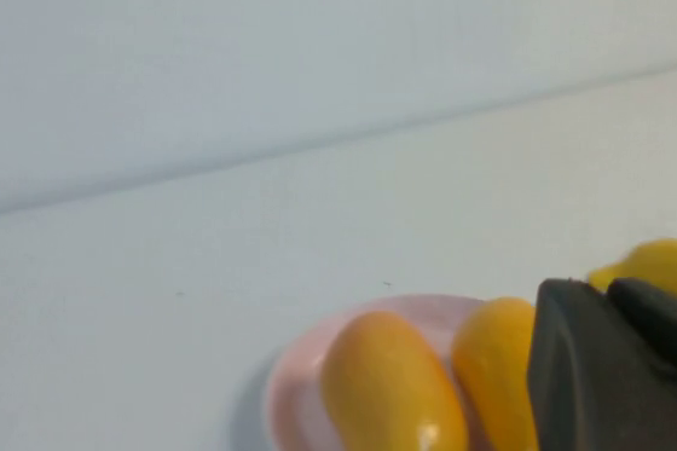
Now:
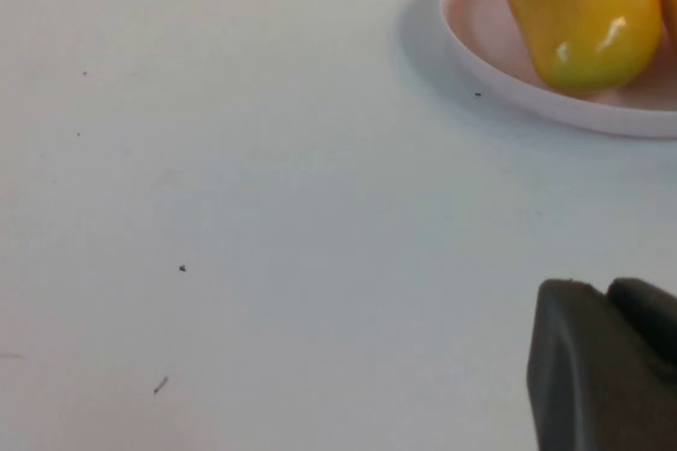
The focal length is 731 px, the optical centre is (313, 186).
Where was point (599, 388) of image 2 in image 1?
on the gripper
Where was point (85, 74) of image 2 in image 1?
out of view
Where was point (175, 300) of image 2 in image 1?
out of view
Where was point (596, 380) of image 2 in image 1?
on the gripper
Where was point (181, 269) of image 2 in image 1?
out of view
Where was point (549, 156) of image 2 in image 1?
out of view
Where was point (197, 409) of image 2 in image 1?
out of view
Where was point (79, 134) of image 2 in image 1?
out of view
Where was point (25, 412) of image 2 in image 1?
out of view
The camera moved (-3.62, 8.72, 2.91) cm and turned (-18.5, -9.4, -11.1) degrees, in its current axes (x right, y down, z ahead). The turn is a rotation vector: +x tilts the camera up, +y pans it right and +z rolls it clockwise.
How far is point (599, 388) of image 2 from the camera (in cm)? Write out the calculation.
In image 1: it moves with the camera, so can't triangulate
Depth by eye ≈ 8.0 cm
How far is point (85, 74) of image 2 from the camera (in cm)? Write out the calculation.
In image 1: out of view, so can't triangulate
Depth by eye ≈ 39.0 cm
